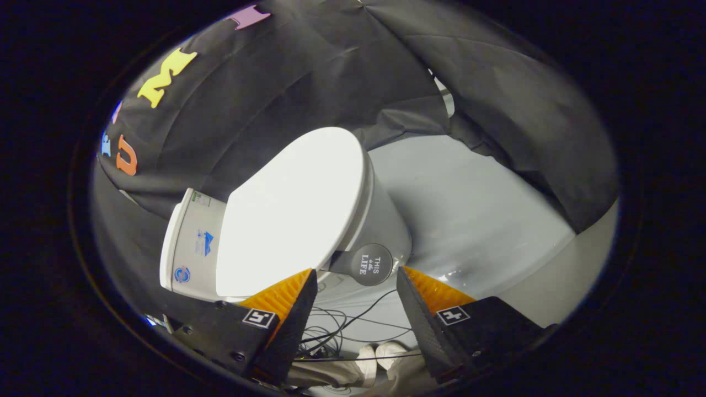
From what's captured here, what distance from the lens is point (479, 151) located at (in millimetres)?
559

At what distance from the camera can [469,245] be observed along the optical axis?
1.383 feet

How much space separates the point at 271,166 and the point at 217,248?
0.308 m

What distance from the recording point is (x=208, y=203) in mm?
419

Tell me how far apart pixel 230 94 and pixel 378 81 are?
0.696 meters

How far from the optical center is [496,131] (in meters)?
0.394

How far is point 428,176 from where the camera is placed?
63.4cm

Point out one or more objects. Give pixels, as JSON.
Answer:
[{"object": "round dark handle", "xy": [370, 264]}]

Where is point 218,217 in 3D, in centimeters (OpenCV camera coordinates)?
(-44.1, 5.9, 42.7)

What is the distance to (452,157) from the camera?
0.626 meters

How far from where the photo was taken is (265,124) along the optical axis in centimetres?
71.3

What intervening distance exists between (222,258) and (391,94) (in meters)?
0.976

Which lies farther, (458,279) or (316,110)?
(316,110)

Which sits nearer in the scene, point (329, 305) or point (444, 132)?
point (329, 305)

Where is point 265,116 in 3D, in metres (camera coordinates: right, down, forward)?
(-0.451, -0.473, 0.677)

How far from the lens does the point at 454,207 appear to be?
51.5 cm

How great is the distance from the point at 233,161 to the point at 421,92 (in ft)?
3.570

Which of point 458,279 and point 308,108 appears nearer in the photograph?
point 458,279
